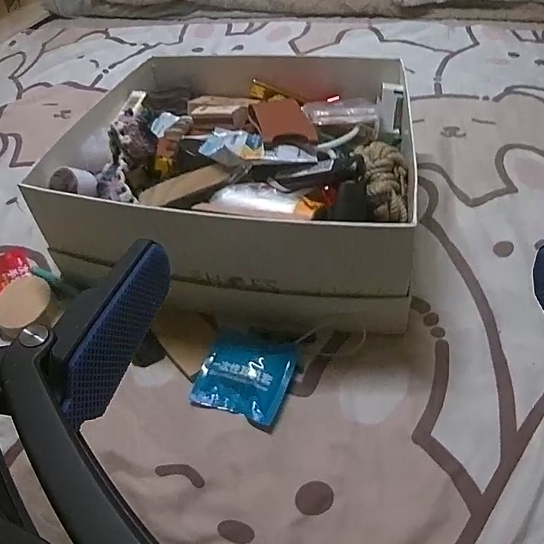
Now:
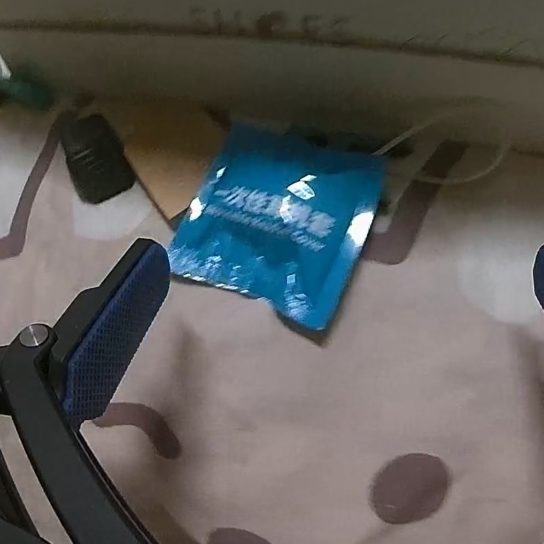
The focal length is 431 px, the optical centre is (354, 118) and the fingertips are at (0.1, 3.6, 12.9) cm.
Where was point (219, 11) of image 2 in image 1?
[207, 273]
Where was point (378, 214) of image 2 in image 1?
[297, 373]
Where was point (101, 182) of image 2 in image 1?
[145, 354]
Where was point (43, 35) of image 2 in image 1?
[91, 264]
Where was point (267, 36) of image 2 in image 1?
[235, 287]
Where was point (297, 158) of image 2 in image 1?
[254, 346]
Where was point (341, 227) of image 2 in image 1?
[277, 380]
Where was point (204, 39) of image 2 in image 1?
[200, 285]
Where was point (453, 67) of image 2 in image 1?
[332, 299]
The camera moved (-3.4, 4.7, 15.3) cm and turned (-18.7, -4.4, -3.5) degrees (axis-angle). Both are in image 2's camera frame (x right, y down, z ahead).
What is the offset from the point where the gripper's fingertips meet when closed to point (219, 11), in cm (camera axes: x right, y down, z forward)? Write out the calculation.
In image 1: (207, 273)
Lens distortion: too large to triangulate
Depth ~ 15.0 cm
Right of the camera ~ -5.0 cm
Down from the camera ~ -4.0 cm
Offset = (right, down, depth) - fingertips = (-5.0, -4.0, 15.0) - (0.1, 3.6, 12.9) = (-5.1, -7.6, 2.1) cm
Between the fingers? no
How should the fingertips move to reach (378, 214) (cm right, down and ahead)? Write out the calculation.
In image 1: (297, 373)
Lens distortion: too large to triangulate
Depth ~ 15.5 cm
Right of the camera = (x - centre x) * depth / focal length = (378 - 354) * 15.5 / 431 = 0.9 cm
Down from the camera = (y - centre y) * depth / focal length = (214 - 118) * 15.5 / 431 = 3.5 cm
Offset = (right, down, depth) - fingertips = (0.9, 3.5, 15.5) - (0.1, 3.6, 12.9) = (0.8, -0.1, 2.6) cm
Between the fingers? no
